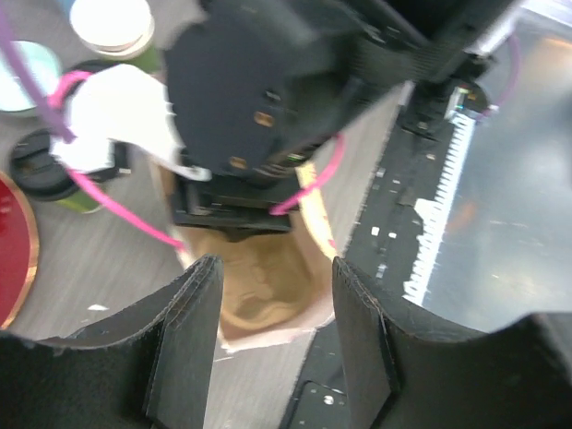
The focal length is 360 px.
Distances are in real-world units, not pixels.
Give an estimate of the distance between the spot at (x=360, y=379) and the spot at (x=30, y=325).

50.8 cm

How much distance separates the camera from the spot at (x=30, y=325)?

45.5 cm

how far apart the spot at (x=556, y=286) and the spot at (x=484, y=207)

16.2 cm

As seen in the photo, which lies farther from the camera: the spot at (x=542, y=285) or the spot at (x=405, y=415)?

the spot at (x=542, y=285)

